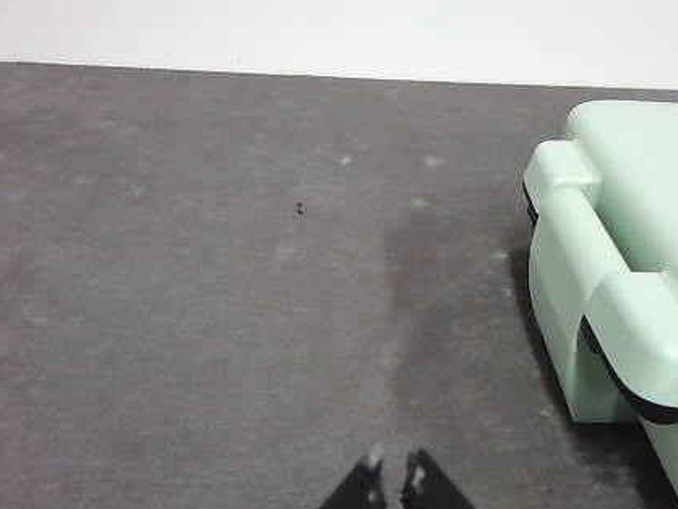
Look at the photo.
The additional distance from the camera to the spot at pixel 526,136, beyond the spot at pixel 94,479, is 30.9 centimeters.
The spot at pixel 349,195 has a depth from the camera of 48.4 centimeters.
The distance separating the spot at pixel 489,500 and the spot at pixel 646,459 is roughly 6.9 centimeters.
